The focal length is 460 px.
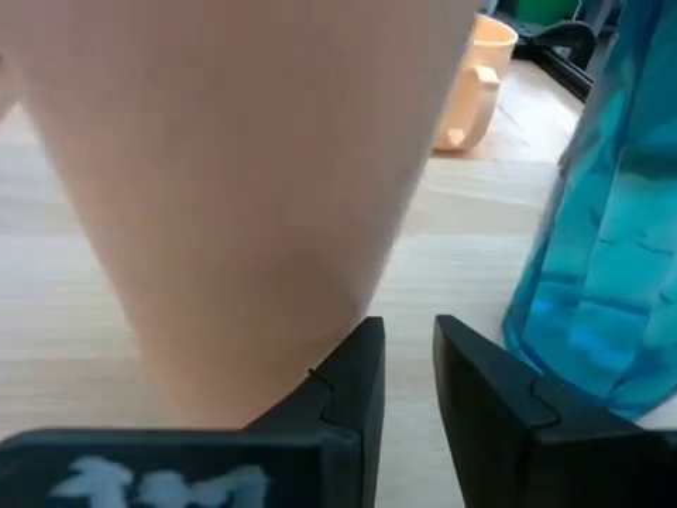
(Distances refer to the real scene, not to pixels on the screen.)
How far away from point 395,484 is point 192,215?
0.100m

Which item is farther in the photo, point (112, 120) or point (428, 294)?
point (428, 294)

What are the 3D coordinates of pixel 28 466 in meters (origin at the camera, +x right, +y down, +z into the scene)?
(-0.024, 0.017, 0.036)

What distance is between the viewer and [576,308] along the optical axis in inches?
5.26

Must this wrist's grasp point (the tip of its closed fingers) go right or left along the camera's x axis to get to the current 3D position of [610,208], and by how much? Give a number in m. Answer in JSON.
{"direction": "right", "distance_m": 0.054}

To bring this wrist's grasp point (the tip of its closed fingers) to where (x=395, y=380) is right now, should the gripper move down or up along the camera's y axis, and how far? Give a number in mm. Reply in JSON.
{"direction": "down", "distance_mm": 24}

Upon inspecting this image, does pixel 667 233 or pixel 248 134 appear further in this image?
pixel 667 233

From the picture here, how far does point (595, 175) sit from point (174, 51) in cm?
10.9

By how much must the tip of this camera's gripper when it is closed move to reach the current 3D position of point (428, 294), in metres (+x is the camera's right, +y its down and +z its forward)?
(0.021, -0.003, 0.078)

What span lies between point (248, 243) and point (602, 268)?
9.9 cm

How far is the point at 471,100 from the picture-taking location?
0.313m

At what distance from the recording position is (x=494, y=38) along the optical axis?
1.125 ft

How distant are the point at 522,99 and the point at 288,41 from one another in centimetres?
49.8

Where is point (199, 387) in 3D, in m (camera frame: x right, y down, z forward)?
(-0.033, 0.032, 0.111)

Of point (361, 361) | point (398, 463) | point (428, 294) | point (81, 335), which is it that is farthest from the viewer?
point (428, 294)

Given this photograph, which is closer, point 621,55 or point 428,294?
point 621,55

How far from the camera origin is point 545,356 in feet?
0.492

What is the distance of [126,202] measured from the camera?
68 mm

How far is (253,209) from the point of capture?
7.1 cm

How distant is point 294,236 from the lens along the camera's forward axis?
78 millimetres

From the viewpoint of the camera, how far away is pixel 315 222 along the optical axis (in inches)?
3.07

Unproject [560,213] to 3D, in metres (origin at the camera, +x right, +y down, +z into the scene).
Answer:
(0.067, -0.012, 0.134)

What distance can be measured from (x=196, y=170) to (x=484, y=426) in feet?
0.191

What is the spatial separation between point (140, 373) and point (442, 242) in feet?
0.450

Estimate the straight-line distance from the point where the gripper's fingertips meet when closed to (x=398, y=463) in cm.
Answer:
4.9

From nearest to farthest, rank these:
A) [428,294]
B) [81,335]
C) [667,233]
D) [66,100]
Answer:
[66,100], [667,233], [81,335], [428,294]

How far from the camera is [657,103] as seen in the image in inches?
3.77
